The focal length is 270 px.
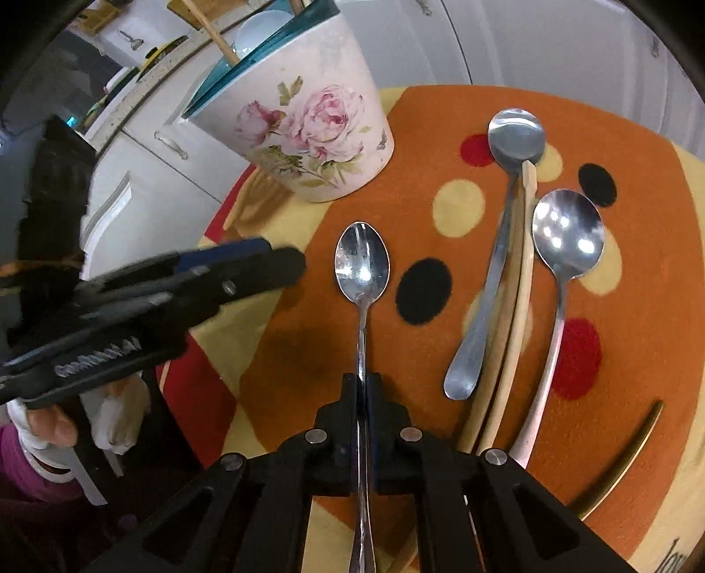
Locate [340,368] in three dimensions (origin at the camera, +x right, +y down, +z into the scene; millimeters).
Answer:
(-7, 28, 136)

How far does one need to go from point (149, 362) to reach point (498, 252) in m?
0.15

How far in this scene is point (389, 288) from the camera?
5.44 inches

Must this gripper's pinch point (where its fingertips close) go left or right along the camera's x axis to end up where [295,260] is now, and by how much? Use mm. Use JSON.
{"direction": "left", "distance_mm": 28}

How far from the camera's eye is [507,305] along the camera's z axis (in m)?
0.10

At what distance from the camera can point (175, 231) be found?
1.664 feet

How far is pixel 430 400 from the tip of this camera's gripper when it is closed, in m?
0.04

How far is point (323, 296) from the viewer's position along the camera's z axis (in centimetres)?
15.6

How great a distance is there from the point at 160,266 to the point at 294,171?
100 mm

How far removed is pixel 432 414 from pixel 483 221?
99mm

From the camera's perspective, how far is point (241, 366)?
0.17m

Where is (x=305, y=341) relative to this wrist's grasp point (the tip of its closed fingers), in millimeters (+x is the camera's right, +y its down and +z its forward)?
(-29, -20, 22)

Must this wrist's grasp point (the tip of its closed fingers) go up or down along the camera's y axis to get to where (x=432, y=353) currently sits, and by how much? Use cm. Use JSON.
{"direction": "up", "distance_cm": 1.9}

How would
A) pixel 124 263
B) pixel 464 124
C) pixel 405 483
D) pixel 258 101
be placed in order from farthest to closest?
pixel 124 263, pixel 464 124, pixel 258 101, pixel 405 483

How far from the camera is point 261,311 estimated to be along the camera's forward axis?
0.18m

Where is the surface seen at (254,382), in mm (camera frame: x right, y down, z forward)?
(-63, 44, 160)

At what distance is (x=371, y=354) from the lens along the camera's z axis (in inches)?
5.15

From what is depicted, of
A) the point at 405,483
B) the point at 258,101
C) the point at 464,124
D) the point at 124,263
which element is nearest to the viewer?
the point at 405,483

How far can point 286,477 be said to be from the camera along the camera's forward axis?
6.1cm

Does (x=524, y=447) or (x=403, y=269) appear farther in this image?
(x=403, y=269)

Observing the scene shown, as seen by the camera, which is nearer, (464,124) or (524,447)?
(524,447)

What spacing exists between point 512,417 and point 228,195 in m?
0.34

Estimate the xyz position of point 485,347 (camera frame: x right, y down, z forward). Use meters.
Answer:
(0.056, 0.015, 0.106)

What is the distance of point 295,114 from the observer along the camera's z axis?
0.11 m

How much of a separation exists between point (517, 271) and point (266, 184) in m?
0.23

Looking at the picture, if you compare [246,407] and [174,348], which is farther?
[246,407]
